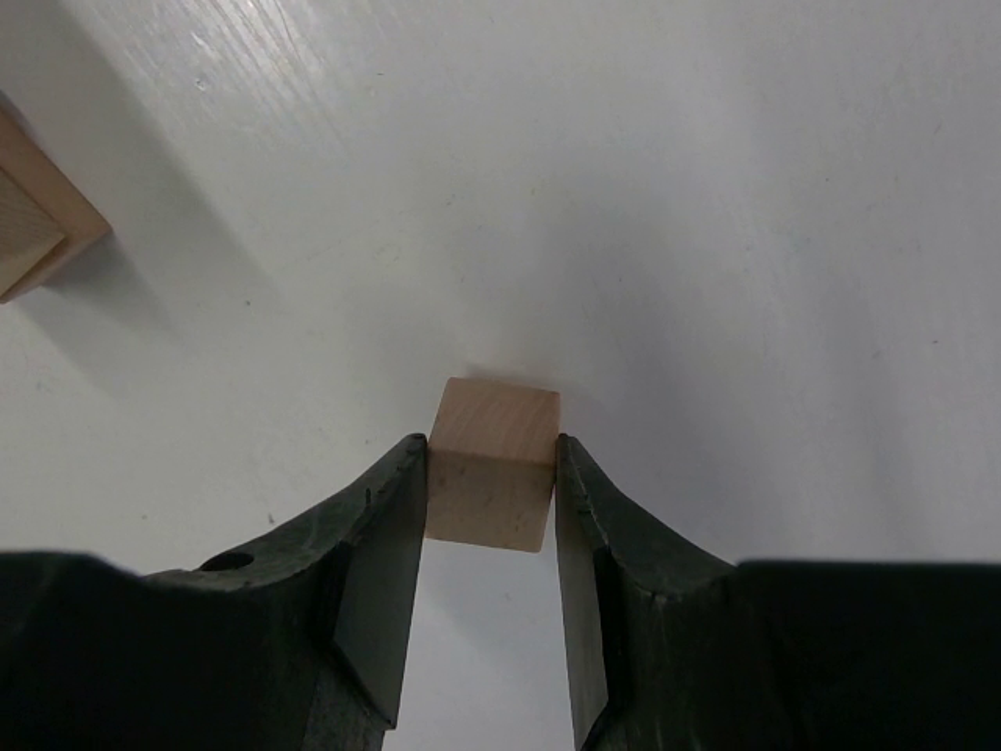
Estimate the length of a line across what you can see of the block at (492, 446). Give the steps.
True span ≈ 4.2 cm
Opposite edges: (479, 543), (502, 384)
Span in pixels = sqrt((502 - 479)^2 + (543 - 384)^2) = 161 px
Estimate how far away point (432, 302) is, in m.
0.16
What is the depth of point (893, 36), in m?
0.13
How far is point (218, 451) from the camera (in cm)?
18.6
